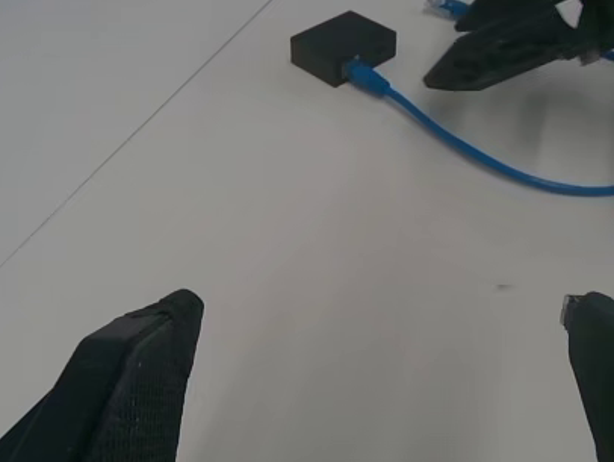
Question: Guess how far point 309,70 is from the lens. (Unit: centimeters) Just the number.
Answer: 37.8

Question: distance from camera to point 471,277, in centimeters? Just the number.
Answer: 25.4

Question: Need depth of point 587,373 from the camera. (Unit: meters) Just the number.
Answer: 0.089

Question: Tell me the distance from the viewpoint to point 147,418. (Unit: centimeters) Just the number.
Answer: 7.7

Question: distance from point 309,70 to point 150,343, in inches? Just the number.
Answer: 12.6

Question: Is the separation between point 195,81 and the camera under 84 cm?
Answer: Yep.

